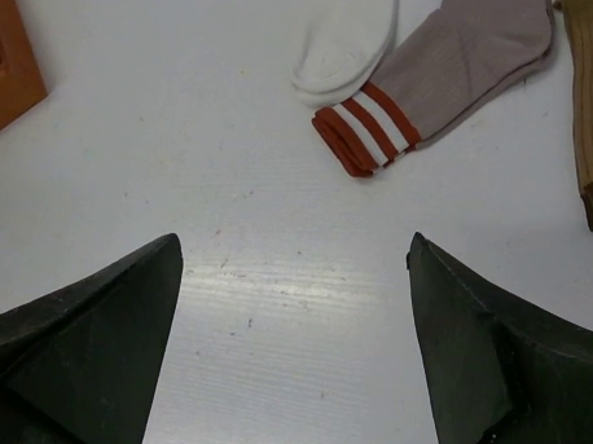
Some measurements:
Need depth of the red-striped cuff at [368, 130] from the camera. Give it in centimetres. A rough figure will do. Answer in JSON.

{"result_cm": 38}

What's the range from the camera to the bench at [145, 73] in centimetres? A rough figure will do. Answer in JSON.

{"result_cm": 49}

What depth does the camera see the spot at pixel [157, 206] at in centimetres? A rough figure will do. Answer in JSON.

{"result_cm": 44}

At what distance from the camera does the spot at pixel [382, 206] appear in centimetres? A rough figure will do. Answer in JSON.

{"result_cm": 37}

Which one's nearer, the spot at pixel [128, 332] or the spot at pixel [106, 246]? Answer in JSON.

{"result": "spot at pixel [128, 332]"}

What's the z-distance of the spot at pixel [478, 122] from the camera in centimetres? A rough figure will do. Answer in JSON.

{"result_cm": 37}

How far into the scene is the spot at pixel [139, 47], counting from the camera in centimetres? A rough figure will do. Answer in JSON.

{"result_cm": 51}

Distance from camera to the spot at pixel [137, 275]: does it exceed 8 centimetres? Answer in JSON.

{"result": true}

